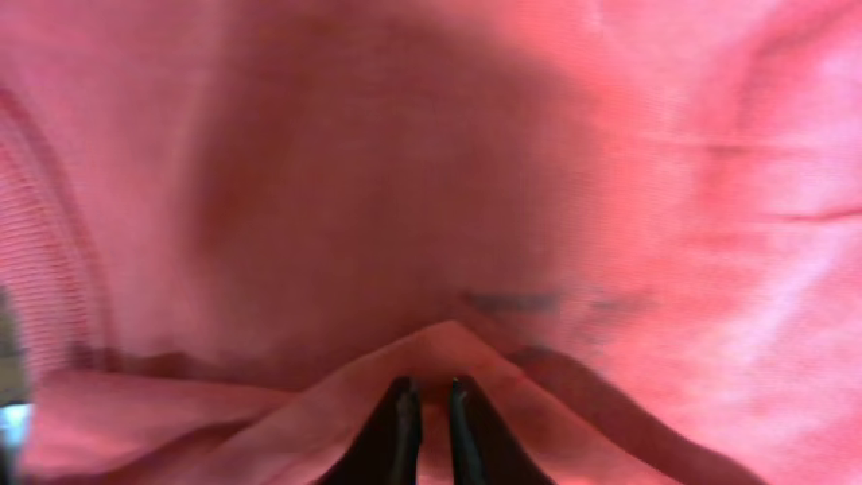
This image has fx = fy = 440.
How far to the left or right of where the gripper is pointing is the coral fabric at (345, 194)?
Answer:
left: 0.8 in
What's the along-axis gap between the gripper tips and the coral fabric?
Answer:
approx. 1.0 in
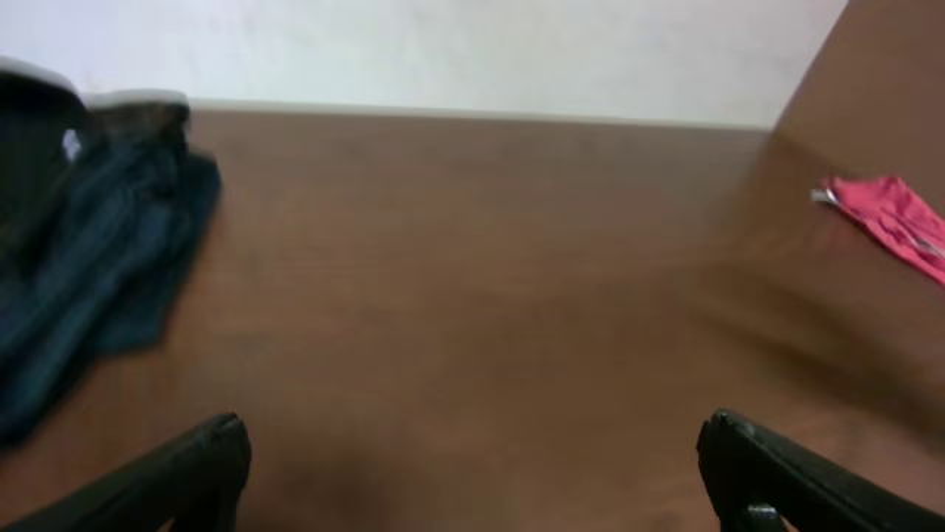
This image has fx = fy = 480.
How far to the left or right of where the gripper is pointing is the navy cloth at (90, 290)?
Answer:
left: 7.2 in
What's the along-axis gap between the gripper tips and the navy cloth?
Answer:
approx. 5.0 in
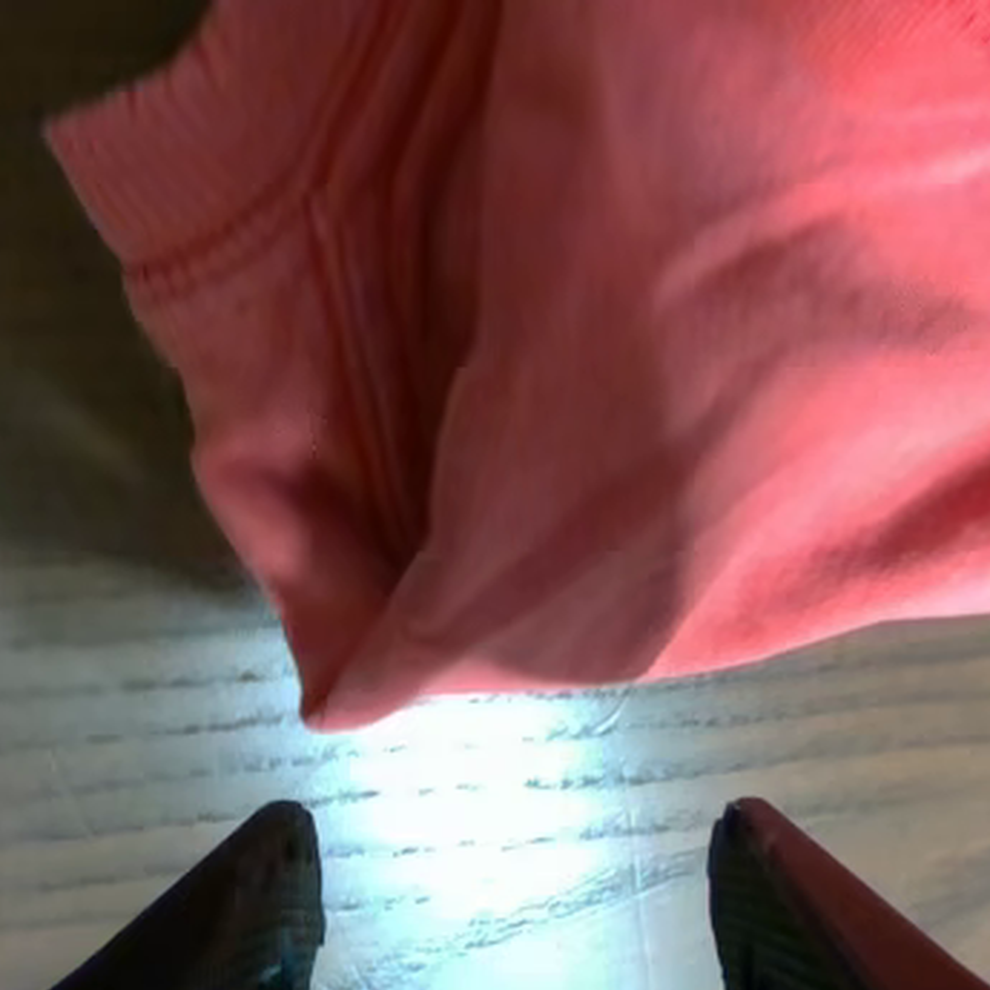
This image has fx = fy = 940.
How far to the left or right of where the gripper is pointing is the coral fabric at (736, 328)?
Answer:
right: 0.9 in
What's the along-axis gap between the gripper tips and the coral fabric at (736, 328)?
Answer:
approx. 1.0 in
